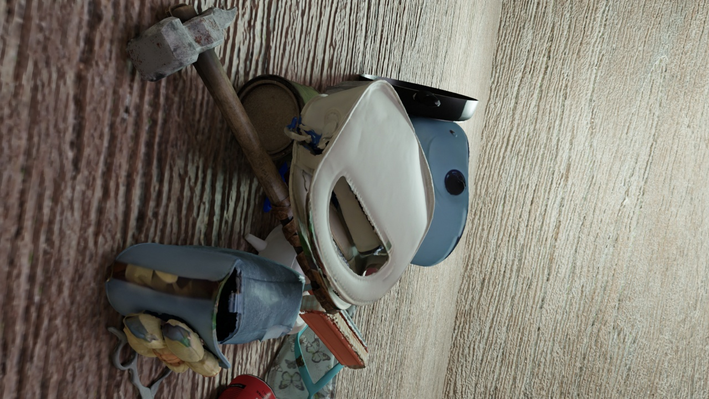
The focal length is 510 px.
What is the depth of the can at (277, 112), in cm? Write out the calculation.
Opposite edges: (310, 86), (275, 162)
True size parallel to the image plane ≈ 9.1 cm
Size in pixels = √((310 - 275)² + (162 - 86)²) = 84 px
Distance from the camera = focal length × true size / size in pixels = 510 × 9.1 / 84 = 55.2 cm
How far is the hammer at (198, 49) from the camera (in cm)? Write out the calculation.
Opposite edges: (129, 43), (339, 310)
True size parallel to the image plane ≈ 31.8 cm
Size in pixels = √((339 - 129)² + (310 - 43)²) = 340 px
Distance from the camera = focal length × true size / size in pixels = 510 × 31.8 / 340 = 47.7 cm
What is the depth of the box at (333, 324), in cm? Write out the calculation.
Opposite edges: (311, 296), (366, 361)
True size parallel to the image plane ≈ 10.7 cm
Size in pixels = √((366 - 311)² + (361 - 296)²) = 85 px
Distance from the camera = focal length × true size / size in pixels = 510 × 10.7 / 85 = 64.2 cm
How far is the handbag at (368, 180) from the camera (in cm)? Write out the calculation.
Opposite edges: (363, 84), (363, 305)
True size parallel to the image plane ≈ 21.7 cm
Size in pixels = 305 - 84 = 221 px
Distance from the camera = focal length × true size / size in pixels = 510 × 21.7 / 221 = 50.1 cm
